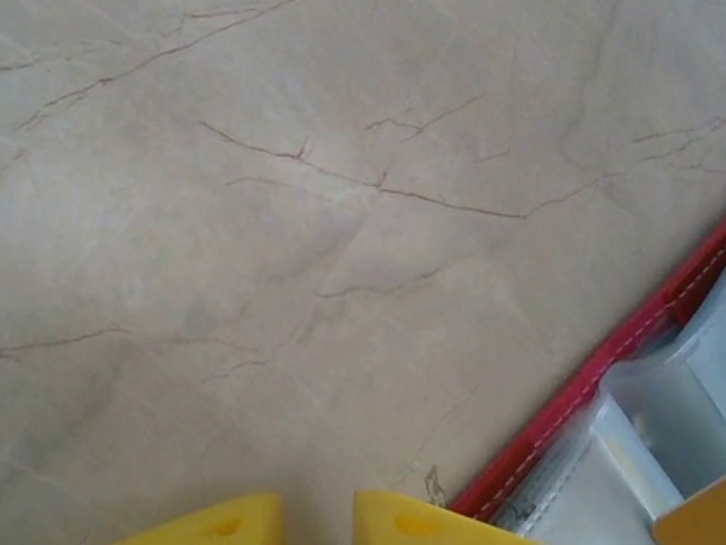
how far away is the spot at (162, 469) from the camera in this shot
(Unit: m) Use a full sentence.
In this image, the depth of the spot at (162, 469) is roughly 0.089 meters.

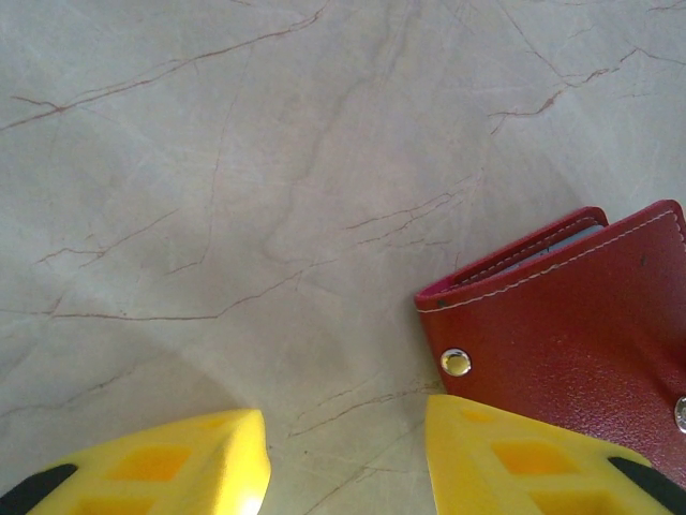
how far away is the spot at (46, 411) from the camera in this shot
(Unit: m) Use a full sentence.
In this image, the depth of the spot at (46, 411) is roughly 0.079 meters.

